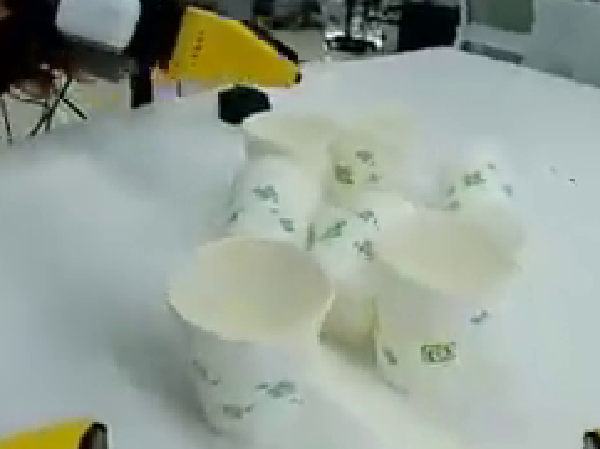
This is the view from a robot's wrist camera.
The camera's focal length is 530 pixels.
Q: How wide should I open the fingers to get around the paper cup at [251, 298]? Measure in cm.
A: I'd estimate 6 centimeters.
